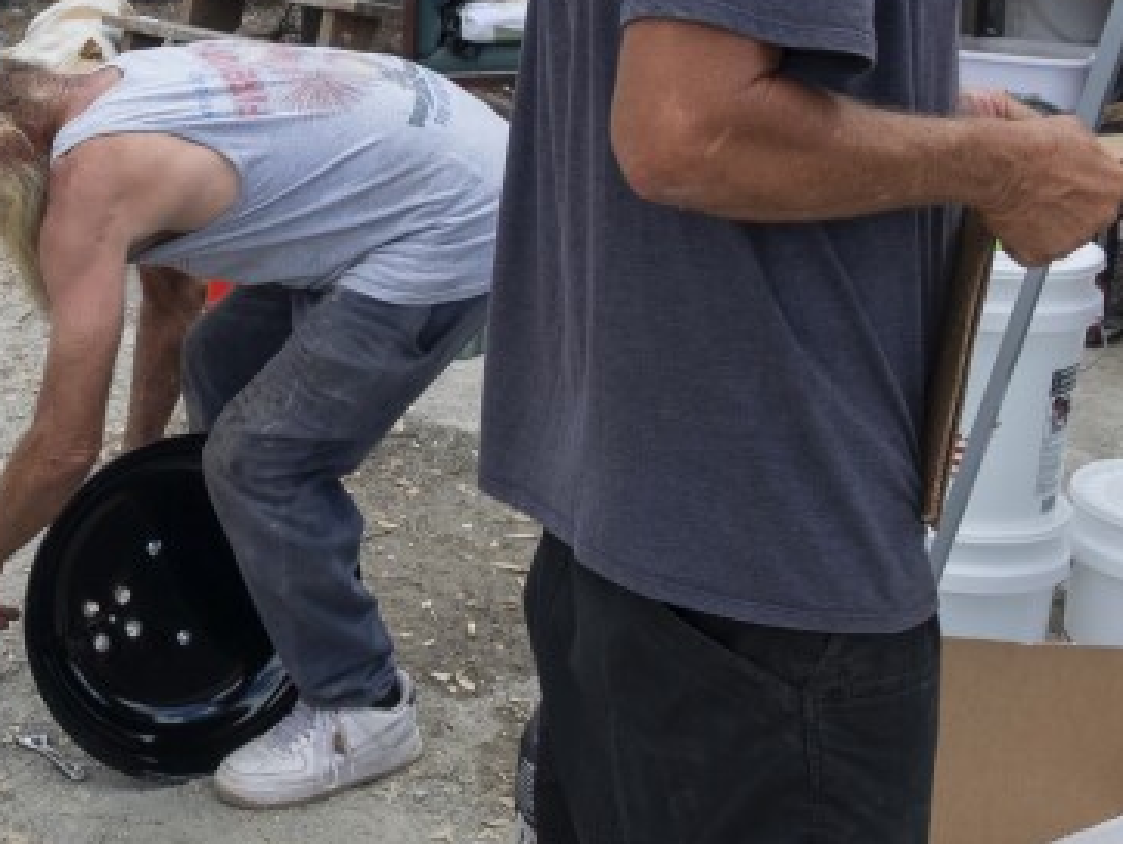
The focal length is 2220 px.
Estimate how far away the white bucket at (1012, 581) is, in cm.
363.3
